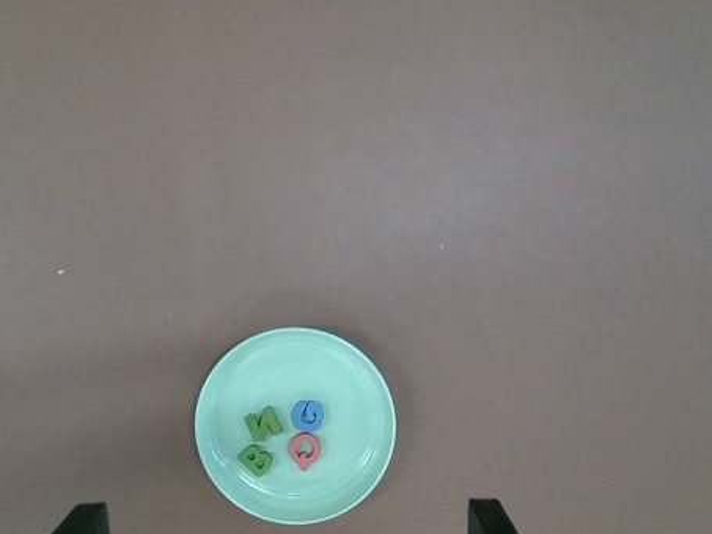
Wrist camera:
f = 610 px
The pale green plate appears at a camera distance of 0.616 m.
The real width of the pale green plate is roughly 0.198 m.
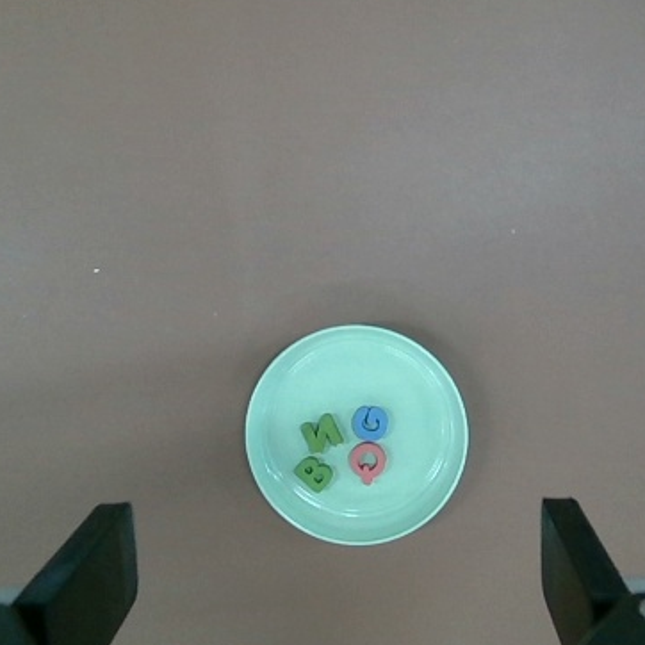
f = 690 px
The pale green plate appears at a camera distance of 0.630 m.
